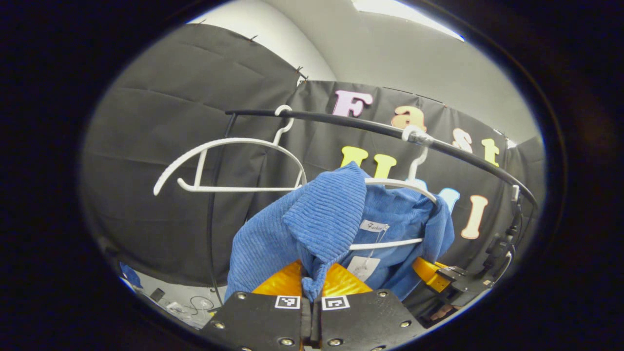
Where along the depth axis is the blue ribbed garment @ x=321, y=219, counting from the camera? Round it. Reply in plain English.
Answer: Looks like 0.11 m.
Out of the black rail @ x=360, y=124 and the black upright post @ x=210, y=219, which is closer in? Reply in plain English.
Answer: The black rail, by the look of it.
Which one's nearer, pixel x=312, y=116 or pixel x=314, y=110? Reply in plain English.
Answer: The nearer one is pixel x=312, y=116.
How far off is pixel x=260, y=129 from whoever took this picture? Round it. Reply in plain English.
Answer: Looks like 0.99 m.
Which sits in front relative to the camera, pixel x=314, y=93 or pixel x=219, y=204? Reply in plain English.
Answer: Pixel x=219, y=204.
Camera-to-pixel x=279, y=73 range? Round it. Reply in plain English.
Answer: The camera is 0.99 m from pixel x=279, y=73.
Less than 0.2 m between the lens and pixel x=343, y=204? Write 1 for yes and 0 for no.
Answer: 1
